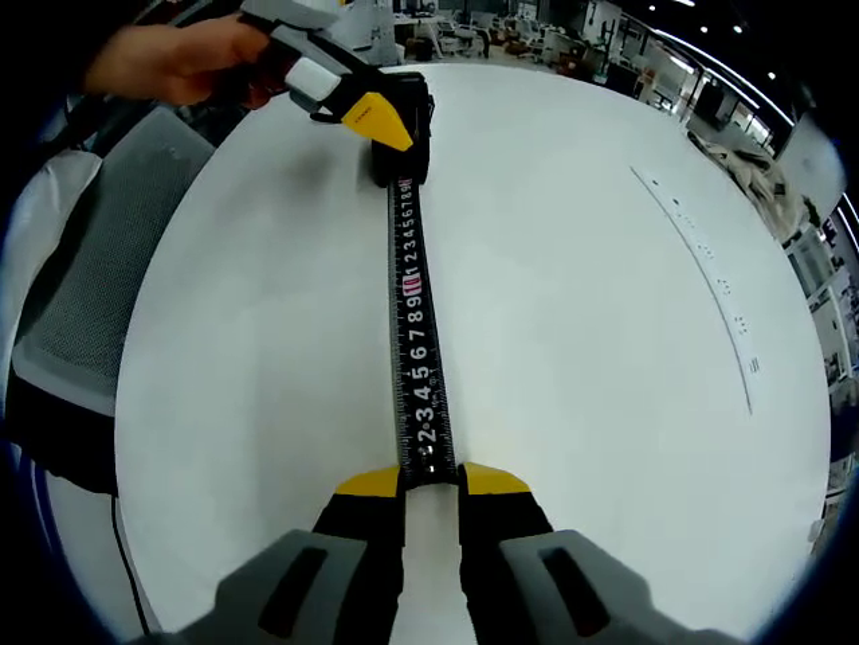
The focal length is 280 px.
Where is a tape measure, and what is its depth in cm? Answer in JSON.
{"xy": [427, 462], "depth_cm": 11.3}
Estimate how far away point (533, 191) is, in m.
0.205
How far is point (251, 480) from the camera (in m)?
0.120
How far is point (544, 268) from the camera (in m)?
0.173
